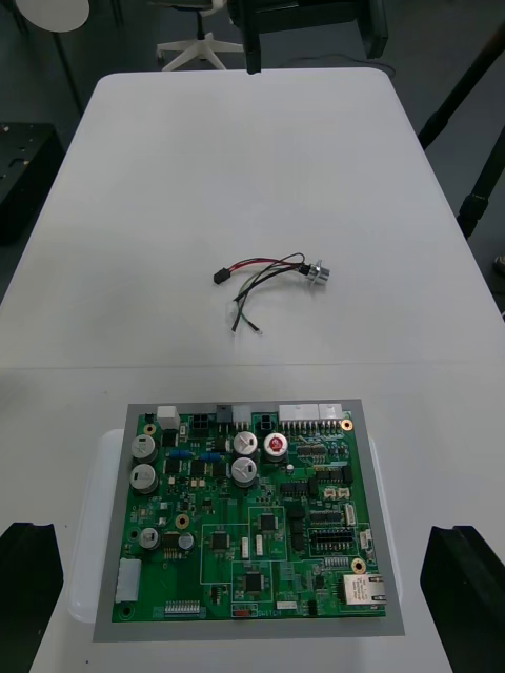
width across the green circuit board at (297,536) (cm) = 17
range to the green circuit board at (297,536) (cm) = 28
